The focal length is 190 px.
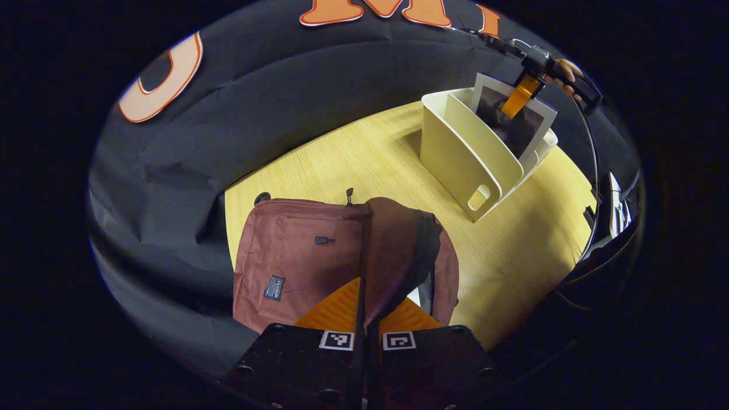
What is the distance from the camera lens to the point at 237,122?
1.000 feet

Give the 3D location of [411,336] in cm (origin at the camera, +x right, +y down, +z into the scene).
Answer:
(2.1, 6.6, 6.1)

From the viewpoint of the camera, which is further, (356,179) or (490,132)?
(356,179)

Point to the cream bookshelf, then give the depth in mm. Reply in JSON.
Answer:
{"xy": [468, 153], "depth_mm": 260}

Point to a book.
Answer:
(515, 121)

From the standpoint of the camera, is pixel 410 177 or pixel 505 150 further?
pixel 410 177

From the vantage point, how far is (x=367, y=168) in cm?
45.0

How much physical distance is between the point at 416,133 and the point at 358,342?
544 mm

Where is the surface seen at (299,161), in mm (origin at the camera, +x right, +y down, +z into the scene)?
(-188, -145, 500)

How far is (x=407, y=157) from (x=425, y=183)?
9.4cm

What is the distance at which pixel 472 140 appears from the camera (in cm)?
32.8

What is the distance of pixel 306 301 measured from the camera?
0.261 metres

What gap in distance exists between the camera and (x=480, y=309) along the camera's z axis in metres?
0.258

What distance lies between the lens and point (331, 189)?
17.16 inches

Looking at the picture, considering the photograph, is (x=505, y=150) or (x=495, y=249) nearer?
(x=505, y=150)

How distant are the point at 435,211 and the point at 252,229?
37.2 cm

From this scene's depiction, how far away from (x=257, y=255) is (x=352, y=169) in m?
0.312

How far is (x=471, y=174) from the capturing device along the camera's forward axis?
284 mm

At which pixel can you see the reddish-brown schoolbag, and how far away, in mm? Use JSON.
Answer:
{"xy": [300, 257], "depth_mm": 304}

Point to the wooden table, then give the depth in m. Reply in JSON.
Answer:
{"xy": [364, 164], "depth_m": 0.457}

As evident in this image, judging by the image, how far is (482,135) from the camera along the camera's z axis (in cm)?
29.2
